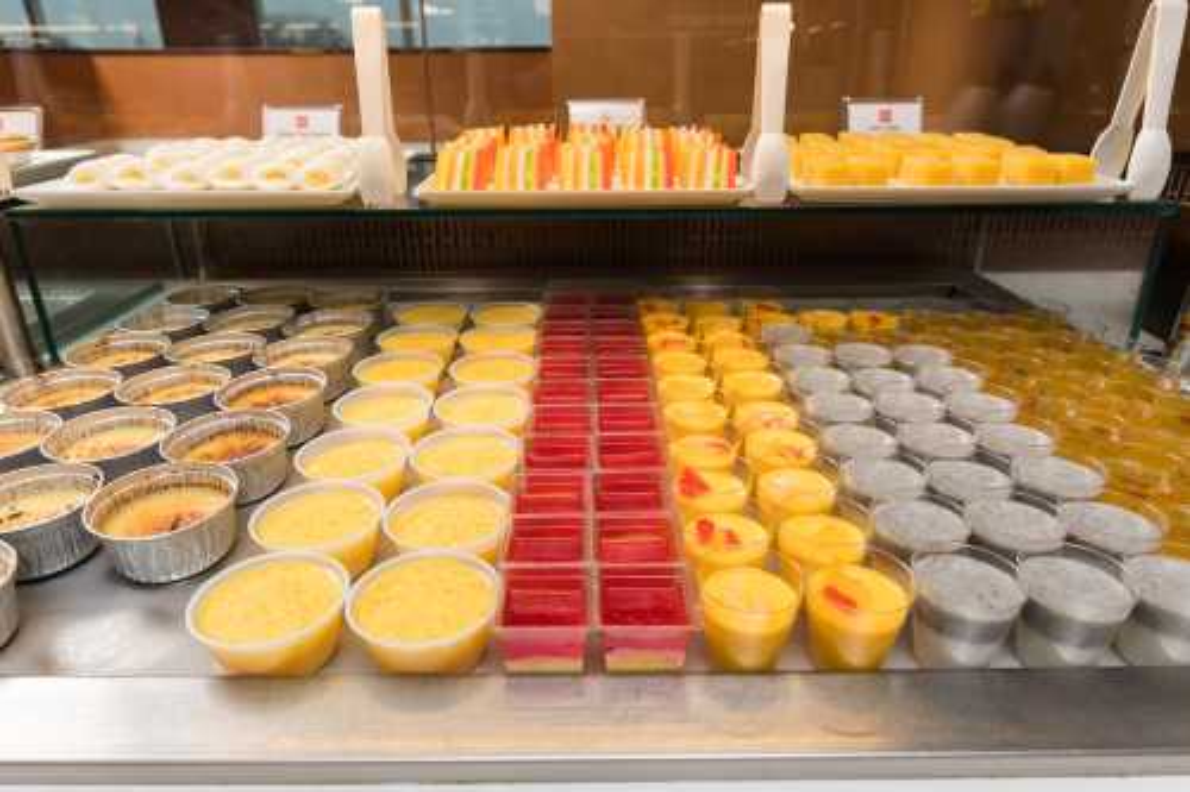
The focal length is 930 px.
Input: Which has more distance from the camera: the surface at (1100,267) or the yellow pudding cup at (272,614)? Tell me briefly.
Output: The surface at (1100,267), I'd say.
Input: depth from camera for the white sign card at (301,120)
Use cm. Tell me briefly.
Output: It's about 96.4 cm away.
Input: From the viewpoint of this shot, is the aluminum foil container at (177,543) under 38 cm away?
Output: no
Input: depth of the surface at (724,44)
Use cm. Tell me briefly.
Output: Its depth is about 111.0 cm.
